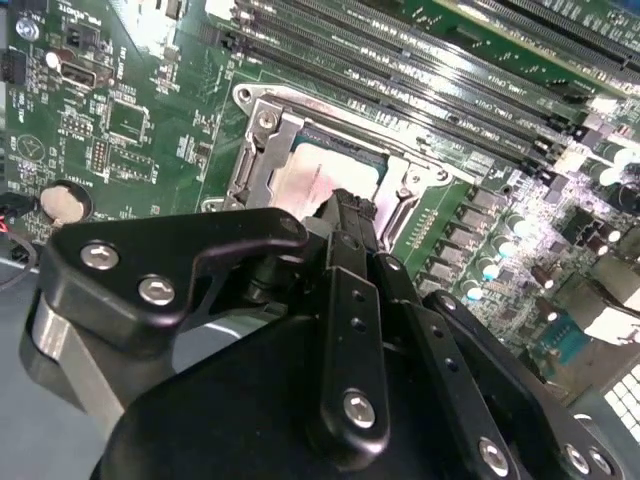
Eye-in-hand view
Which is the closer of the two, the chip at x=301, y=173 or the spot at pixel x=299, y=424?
Going with the spot at pixel x=299, y=424.
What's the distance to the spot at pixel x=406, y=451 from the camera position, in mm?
Roughly 67 mm.
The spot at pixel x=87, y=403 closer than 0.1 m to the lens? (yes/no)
Yes.
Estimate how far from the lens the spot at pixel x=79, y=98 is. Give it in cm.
It's 16.8 cm away.
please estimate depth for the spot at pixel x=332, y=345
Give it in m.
The camera is 0.073 m from the spot at pixel x=332, y=345.
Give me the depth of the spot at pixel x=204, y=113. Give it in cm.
Somewhere near 17.0 cm.
